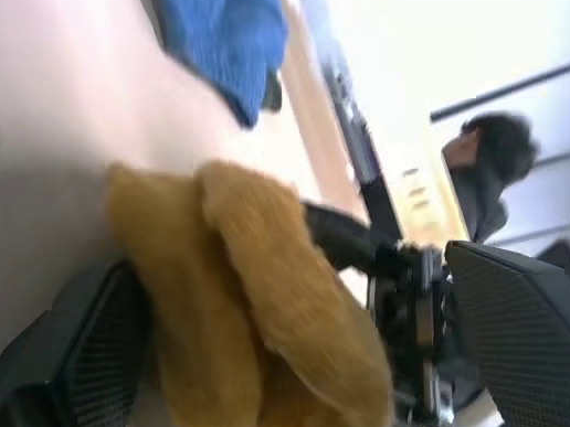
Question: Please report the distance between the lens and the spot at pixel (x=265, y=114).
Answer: Roughly 275 millimetres.

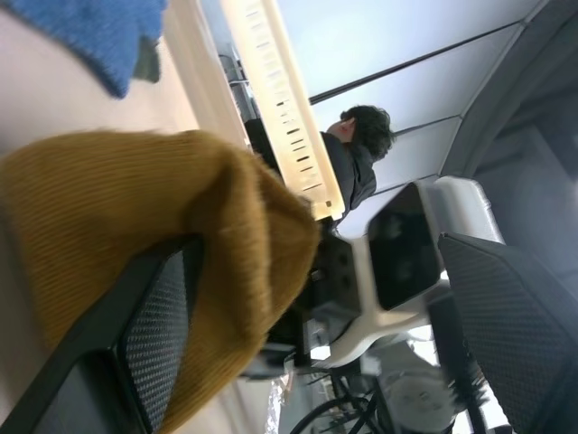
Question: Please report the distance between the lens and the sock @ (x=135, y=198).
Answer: Roughly 86 millimetres.

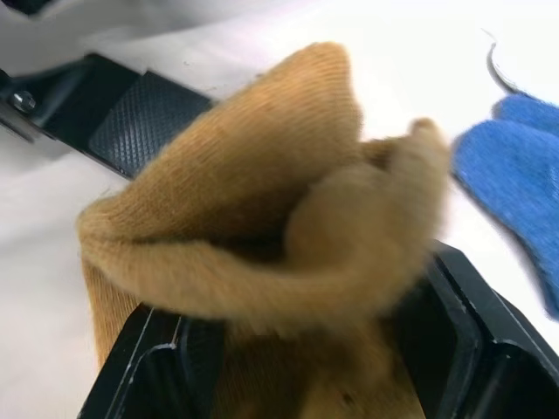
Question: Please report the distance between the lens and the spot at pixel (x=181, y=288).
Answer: Roughly 65 millimetres.

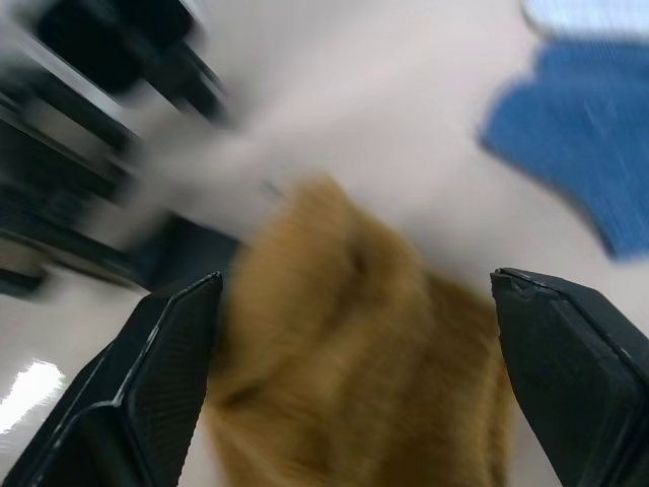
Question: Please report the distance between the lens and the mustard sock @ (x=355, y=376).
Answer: Roughly 90 millimetres.

